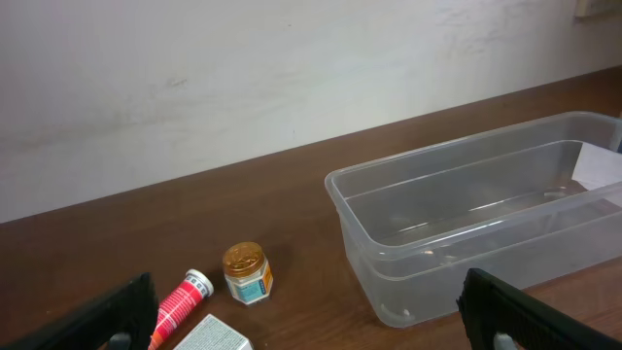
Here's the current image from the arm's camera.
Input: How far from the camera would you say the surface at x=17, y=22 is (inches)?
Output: 18 inches
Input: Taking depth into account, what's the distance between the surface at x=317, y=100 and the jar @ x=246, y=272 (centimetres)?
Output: 42 centimetres
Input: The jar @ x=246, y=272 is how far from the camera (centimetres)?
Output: 29 centimetres
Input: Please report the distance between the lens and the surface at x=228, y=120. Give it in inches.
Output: 23 inches
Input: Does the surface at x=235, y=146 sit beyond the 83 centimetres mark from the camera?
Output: no
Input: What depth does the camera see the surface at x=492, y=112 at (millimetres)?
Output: 658 millimetres
